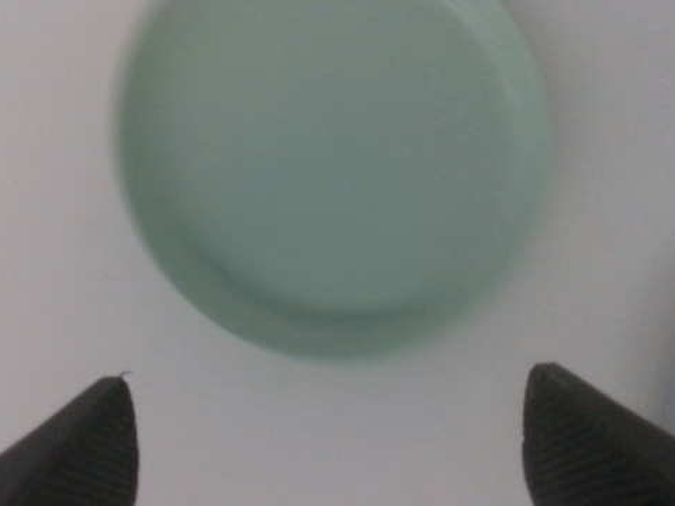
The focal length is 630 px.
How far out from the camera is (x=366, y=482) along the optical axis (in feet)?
0.932

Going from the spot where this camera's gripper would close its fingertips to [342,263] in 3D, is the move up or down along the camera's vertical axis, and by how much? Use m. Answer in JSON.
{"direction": "up", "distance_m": 0.024}

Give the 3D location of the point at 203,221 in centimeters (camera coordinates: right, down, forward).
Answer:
(-6.2, -1.5, 29.1)

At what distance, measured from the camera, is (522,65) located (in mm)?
287

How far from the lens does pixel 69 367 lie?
11.52 inches

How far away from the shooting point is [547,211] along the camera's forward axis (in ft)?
0.932

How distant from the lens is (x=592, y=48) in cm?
28.5

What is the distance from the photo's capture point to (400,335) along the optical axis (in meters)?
0.286

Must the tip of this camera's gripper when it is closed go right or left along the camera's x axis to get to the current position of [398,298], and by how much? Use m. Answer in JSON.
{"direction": "right", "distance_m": 0.027}

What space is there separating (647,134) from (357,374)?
6.48 inches

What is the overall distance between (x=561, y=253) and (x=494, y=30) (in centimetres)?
10.4

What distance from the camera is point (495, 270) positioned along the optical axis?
284mm

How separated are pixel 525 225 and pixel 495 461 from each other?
0.104 m

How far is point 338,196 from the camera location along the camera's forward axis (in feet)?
0.947

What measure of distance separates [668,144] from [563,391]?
0.220 meters

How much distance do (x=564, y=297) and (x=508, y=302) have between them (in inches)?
0.94

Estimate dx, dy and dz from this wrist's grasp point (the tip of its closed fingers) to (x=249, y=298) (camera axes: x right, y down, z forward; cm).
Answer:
(-4.0, -0.8, 17.1)

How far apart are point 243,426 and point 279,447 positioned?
0.019m

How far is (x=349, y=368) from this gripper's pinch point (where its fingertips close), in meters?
0.170

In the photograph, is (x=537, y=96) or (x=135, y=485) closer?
(x=135, y=485)

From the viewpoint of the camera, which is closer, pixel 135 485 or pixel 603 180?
pixel 135 485

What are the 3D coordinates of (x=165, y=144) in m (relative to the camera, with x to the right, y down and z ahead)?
(-0.080, -0.051, 0.293)

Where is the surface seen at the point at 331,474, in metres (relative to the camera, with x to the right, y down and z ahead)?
(-0.003, 0.099, 0.285)

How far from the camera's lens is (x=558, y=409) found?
0.103 m

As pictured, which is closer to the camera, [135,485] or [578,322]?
[135,485]
